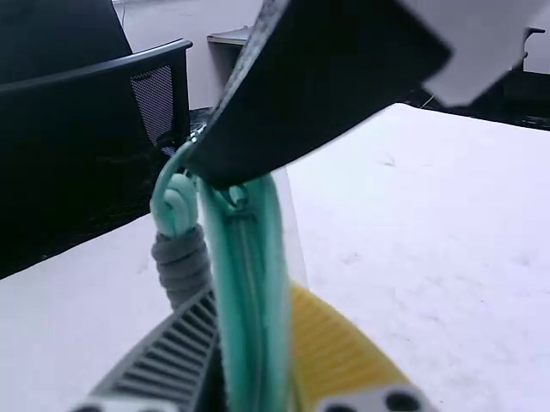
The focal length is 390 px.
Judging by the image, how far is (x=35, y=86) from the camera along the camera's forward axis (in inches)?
20.11

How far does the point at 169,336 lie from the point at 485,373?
0.266 meters

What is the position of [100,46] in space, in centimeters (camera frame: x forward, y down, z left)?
(78.0, -31.9, 34.9)

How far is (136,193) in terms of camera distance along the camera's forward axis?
766 mm

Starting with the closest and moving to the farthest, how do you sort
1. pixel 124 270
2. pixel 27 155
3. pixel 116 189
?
pixel 124 270 → pixel 27 155 → pixel 116 189

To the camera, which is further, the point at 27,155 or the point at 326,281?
the point at 27,155

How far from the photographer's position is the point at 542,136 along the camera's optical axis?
59.2 centimetres

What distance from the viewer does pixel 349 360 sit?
0.093 m

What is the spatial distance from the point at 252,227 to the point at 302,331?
3.1 cm

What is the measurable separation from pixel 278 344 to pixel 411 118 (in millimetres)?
707

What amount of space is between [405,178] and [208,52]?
2.366 metres

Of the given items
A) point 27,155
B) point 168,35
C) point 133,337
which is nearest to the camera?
point 133,337

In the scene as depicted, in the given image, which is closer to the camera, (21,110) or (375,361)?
(375,361)

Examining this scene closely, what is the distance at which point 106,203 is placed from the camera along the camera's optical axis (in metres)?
0.722

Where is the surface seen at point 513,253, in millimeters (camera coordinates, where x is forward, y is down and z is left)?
(381, 46, -233)

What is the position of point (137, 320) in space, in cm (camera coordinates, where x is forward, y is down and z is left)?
(37.7, 11.1, 13.3)

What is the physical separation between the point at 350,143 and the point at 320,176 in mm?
123

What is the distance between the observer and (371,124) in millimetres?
737

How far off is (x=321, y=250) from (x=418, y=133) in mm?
355

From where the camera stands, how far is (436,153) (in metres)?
0.593

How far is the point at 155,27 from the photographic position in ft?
7.803

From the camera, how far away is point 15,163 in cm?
57.2

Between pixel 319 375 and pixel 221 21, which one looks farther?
pixel 221 21
